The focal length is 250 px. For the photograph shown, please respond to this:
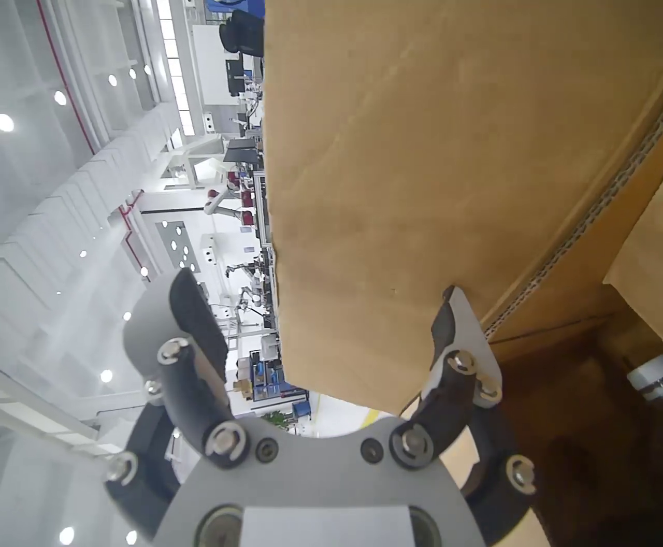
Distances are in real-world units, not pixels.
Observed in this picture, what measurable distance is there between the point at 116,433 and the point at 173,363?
23.093ft

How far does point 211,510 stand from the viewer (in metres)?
0.05

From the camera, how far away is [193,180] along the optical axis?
23.942ft

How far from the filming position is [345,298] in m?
0.14

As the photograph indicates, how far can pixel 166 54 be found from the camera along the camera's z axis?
601.2 centimetres

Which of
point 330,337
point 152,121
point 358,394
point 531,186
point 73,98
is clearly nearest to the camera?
point 531,186

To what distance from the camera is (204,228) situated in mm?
7423

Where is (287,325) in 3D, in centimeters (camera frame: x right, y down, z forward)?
(-2.4, 3.4, 16.7)

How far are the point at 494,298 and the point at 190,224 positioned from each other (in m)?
8.47

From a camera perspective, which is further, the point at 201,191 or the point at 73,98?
the point at 201,191

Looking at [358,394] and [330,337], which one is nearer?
[330,337]

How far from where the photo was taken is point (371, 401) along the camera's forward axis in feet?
0.66

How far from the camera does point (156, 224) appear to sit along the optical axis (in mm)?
7378

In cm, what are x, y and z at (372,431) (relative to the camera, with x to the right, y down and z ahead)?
(1.3, 4.1, 6.3)

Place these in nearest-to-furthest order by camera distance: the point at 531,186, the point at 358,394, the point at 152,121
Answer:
the point at 531,186, the point at 358,394, the point at 152,121

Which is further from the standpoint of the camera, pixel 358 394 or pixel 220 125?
pixel 220 125

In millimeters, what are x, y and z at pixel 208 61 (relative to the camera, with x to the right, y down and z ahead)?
(-2716, -5053, 5560)

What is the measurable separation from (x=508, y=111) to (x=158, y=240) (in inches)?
358.61

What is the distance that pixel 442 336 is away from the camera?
0.330 feet

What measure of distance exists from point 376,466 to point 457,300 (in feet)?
0.24

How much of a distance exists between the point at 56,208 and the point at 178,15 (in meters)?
5.55

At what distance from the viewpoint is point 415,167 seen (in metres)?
0.09

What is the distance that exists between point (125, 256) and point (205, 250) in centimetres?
208.0
